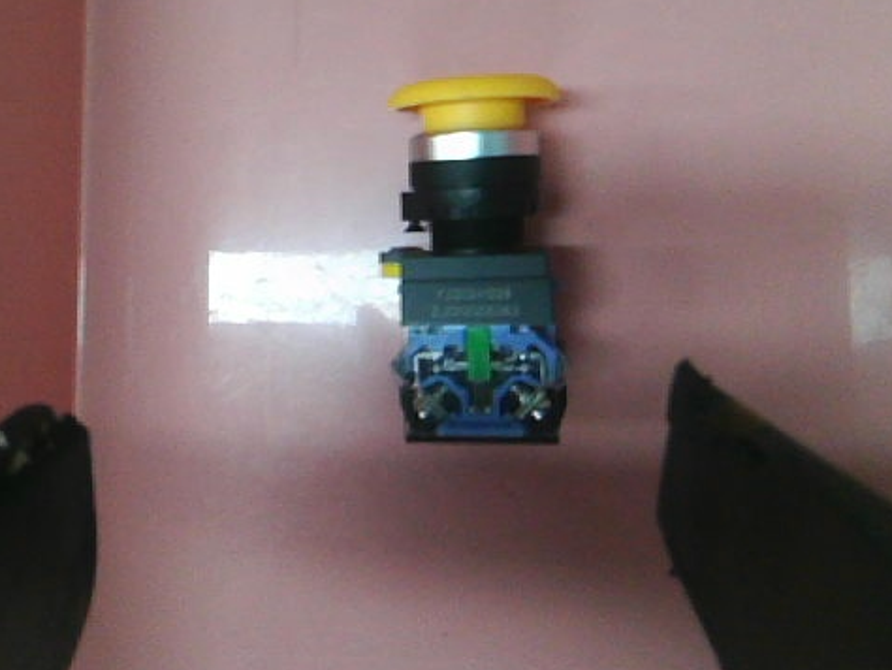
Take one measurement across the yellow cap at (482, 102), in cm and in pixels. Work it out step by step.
True size ≈ 3.5 cm
Edges: (394, 107), (557, 98)
Apparent size = sqrt((557 - 394)^2 + (107 - 98)^2) = 163 px
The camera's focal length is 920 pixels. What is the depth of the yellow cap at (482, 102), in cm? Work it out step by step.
Distance from the camera = focal length * true size / apparent size = 920 * 3.5 / 163 = 19.8 cm
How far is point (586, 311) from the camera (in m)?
0.224
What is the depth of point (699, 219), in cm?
22.0
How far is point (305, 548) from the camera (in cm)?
23.1
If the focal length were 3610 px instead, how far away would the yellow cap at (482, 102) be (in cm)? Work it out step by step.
Distance from the camera = focal length * true size / apparent size = 3610 * 3.5 / 163 = 77.5 cm
